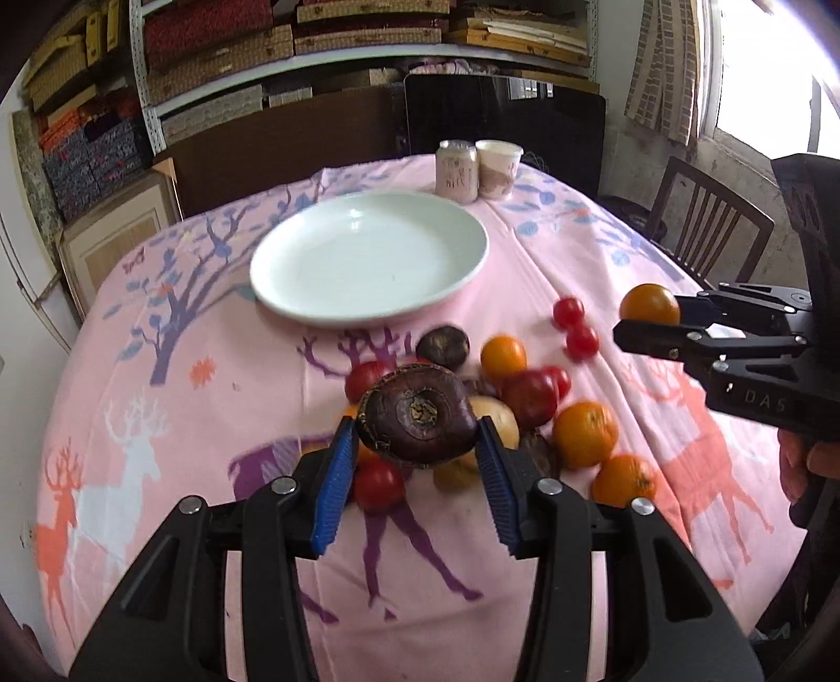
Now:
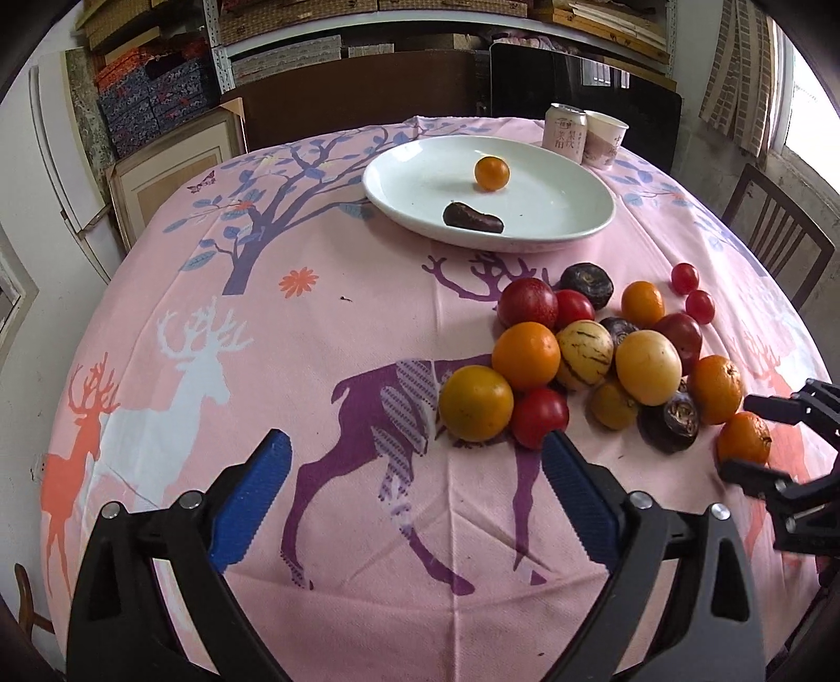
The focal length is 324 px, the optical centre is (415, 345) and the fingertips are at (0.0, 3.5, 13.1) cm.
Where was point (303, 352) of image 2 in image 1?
[207, 435]
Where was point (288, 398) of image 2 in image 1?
[199, 473]
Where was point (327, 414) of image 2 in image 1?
[226, 485]
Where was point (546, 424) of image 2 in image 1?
[377, 494]
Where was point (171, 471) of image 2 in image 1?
[128, 533]
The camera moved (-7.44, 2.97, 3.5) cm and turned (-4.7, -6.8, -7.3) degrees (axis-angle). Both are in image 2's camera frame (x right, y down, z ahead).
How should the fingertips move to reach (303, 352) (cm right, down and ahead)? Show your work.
Same point in image 1: (207, 435)
Lens distortion: too large to triangulate
Depth by eye ≈ 20.2 cm
Right of the camera ≈ -7.3 cm
Down from the camera ≈ 0.4 cm
From the fingertips = (right, down, depth) - fingertips = (-7.3, 0.4, 20.2) - (0.0, 3.5, 13.1) = (-7.3, -3.1, 7.1) cm
Between the fingers? no
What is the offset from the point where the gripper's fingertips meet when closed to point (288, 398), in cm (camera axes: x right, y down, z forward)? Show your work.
Same point in image 1: (199, 473)
Lens distortion: too large to triangulate
Depth by eye ≈ 18.2 cm
Right of the camera ≈ -7.6 cm
Down from the camera ≈ 3.2 cm
From the fingertips = (right, down, depth) - fingertips = (-7.6, 3.2, 18.2) - (0.0, 3.5, 13.1) = (-7.6, -0.3, 5.1) cm
Between the fingers? no
